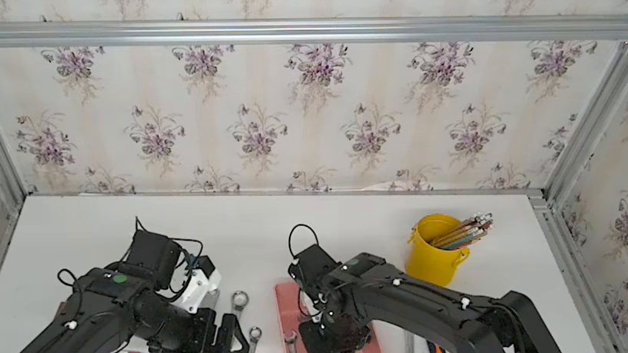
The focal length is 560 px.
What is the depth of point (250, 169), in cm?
122.5
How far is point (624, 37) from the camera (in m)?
0.978
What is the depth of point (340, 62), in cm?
105.1
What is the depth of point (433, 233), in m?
1.053
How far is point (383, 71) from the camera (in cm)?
107.1
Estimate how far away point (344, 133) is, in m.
1.168
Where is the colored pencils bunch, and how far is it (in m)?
(468, 232), 0.963 m
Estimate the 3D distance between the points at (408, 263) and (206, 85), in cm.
51.8
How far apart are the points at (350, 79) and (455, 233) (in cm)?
35.1
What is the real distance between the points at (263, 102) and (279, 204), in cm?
22.7
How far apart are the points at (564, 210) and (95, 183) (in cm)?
104.4
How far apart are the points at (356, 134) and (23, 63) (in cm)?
65.2
